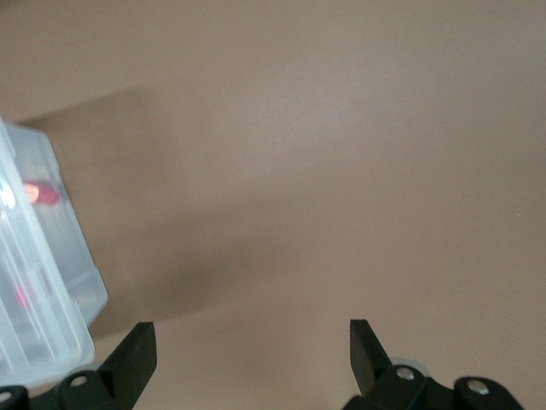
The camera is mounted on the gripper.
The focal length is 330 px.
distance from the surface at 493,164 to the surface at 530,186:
8 cm
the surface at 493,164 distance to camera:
58 cm
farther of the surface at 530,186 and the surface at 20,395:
the surface at 530,186
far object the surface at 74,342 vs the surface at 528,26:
the surface at 528,26
